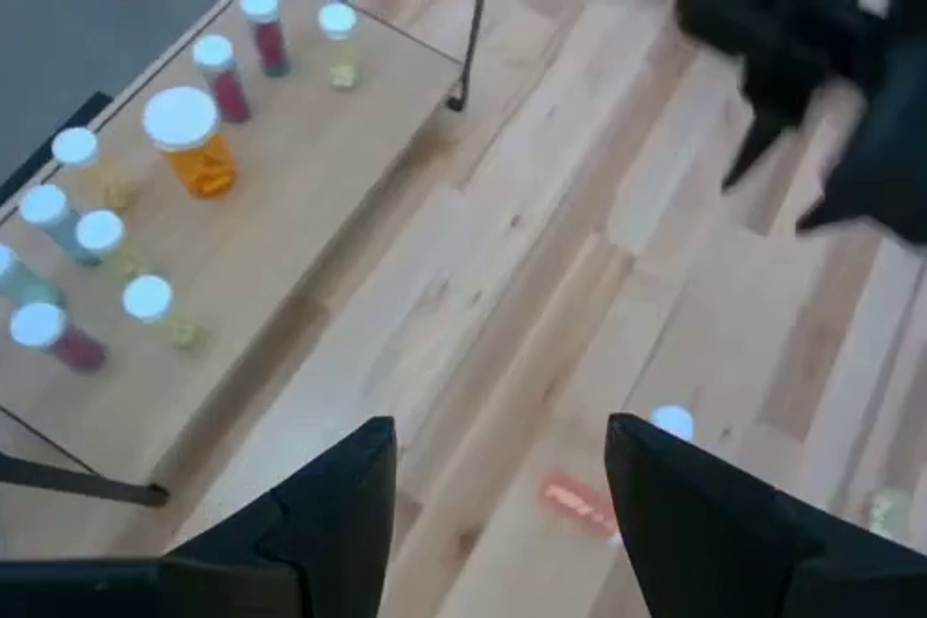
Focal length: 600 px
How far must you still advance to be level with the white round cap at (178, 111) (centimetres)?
30.6 centimetres

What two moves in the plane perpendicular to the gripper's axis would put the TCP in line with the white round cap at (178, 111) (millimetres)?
left: 181 millimetres, then up: 62 millimetres

